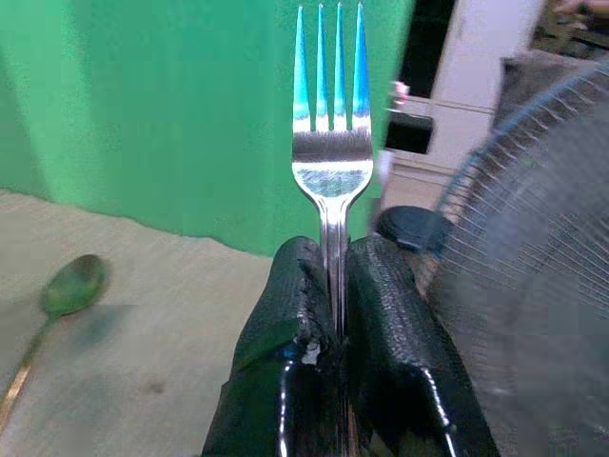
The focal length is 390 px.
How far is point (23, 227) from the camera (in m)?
0.410
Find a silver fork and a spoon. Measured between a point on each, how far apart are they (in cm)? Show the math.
Silver fork: at (330, 159), depth ≈ 12.1 cm
Spoon: at (72, 289), depth ≈ 31.4 cm
Offset in the image plane ≈ 21.2 cm
Depth offset = 31.4 - 12.1 = 19.3 cm
Straight-line distance = sqrt(offset in the image plane^2 + depth offset^2) = sqrt(21.2^2 + 19.3^2) = 28.7 cm
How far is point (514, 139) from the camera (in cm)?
33.0
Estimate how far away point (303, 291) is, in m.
0.071
